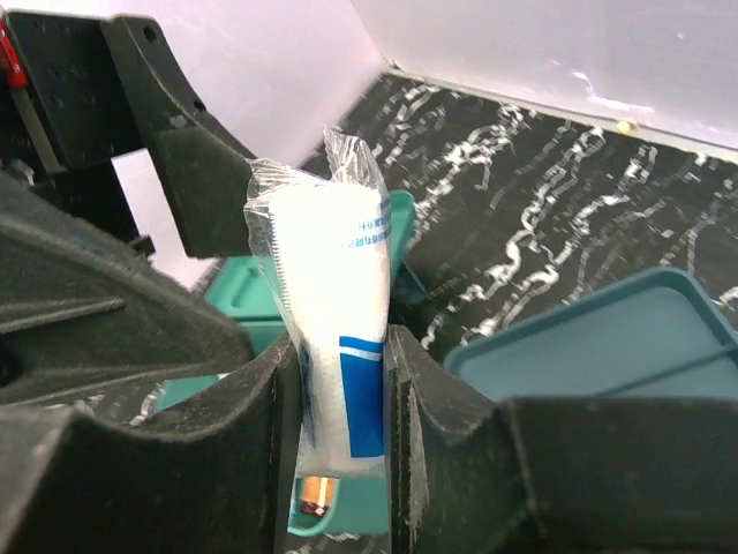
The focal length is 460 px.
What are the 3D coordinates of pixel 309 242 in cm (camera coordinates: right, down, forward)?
(-1.5, -0.9, 11.0)

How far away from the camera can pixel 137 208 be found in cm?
63.1

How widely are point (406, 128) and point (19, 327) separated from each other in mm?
590

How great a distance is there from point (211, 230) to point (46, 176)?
62 millimetres

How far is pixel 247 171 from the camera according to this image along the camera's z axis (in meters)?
0.18

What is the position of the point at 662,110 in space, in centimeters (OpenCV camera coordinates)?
(29.4, -17.2, 45.1)

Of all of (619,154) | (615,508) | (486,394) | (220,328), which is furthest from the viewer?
(619,154)

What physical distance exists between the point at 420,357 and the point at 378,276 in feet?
0.08

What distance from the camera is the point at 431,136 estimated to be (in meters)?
0.61

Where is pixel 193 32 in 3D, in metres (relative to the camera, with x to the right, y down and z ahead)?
(-0.226, -0.318, 0.575)

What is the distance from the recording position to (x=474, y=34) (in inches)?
21.89

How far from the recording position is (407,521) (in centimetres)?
7.9

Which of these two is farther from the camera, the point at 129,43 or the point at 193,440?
the point at 129,43

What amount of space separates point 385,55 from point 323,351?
734 mm

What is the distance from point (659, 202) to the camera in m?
0.42

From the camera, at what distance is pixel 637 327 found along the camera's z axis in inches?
14.90

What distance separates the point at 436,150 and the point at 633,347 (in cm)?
34.1

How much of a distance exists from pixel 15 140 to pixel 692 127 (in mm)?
527

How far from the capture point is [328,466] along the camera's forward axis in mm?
134

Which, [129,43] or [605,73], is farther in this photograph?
[605,73]

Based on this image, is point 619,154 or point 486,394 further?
point 619,154

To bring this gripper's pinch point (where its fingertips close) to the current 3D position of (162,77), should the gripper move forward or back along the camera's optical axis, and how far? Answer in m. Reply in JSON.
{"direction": "forward", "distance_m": 0.027}

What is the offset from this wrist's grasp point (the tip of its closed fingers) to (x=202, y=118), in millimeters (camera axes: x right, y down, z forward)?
(-60, -83, 34)

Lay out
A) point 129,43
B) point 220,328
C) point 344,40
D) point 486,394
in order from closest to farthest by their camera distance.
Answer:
point 220,328 < point 129,43 < point 486,394 < point 344,40

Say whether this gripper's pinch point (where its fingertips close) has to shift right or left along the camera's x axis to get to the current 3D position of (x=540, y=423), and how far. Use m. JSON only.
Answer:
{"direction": "right", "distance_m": 0.021}

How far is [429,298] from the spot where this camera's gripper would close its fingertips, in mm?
348

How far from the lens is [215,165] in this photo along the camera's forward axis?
0.608ft
